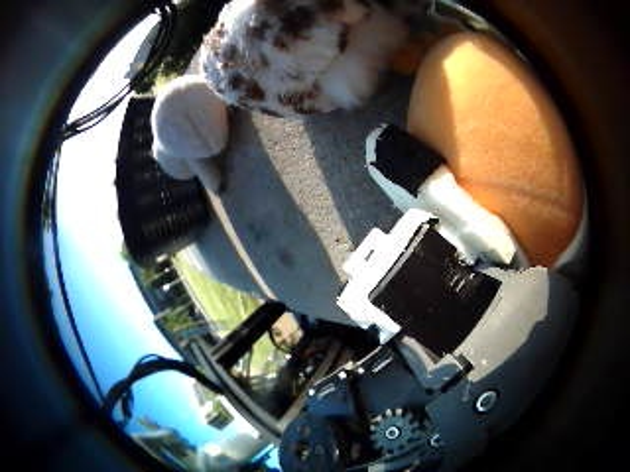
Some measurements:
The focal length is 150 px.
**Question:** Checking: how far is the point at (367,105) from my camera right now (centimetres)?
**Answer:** 6.8 centimetres.

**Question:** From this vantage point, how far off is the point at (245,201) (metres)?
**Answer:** 0.162 metres.

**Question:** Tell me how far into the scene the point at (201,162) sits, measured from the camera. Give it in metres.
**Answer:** 0.124 metres.

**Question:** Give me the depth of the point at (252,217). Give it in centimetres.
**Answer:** 16.6 centimetres.

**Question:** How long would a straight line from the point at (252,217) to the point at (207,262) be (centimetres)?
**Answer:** 33.9 centimetres.

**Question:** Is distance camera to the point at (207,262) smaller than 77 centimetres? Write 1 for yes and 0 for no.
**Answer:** 1

